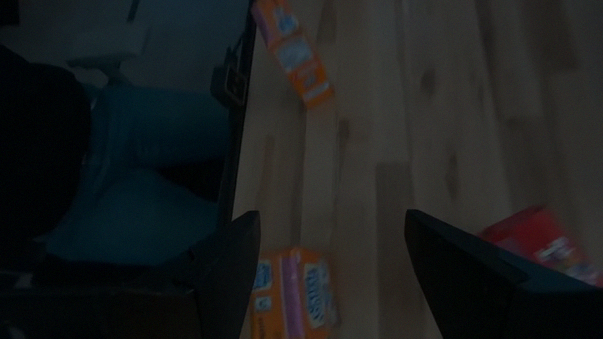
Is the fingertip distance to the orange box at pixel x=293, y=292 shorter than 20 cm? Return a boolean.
True

